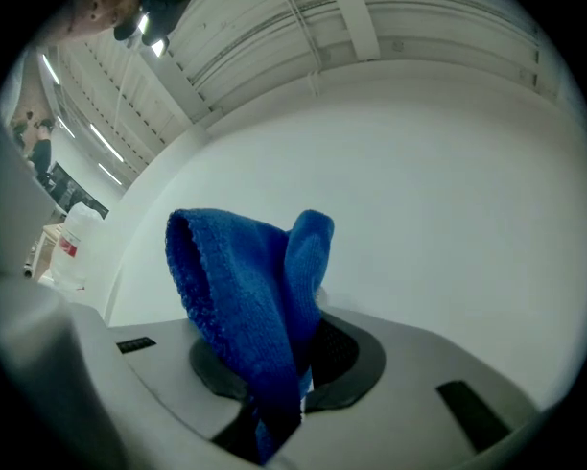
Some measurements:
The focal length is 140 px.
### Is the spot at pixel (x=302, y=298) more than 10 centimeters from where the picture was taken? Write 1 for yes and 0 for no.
0

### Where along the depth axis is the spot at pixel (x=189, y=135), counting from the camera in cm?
131.8 centimeters

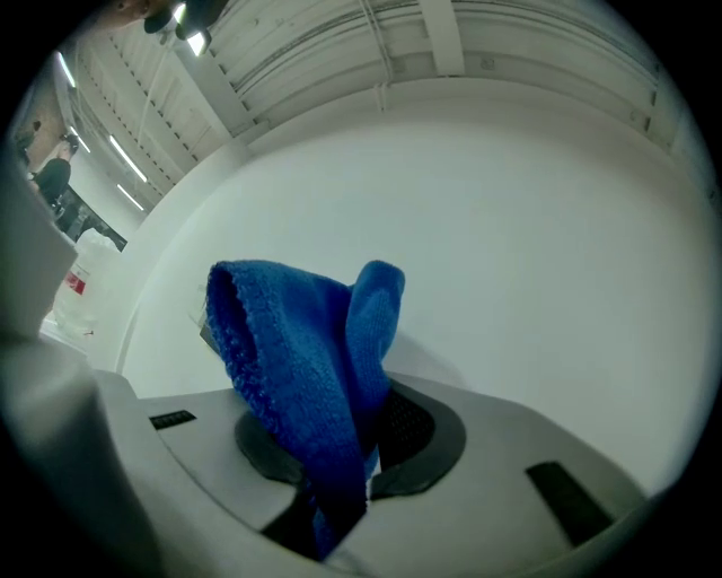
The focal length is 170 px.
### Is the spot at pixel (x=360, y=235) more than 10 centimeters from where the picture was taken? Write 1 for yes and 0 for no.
1

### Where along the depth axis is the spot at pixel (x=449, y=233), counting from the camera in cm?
14.2 centimeters

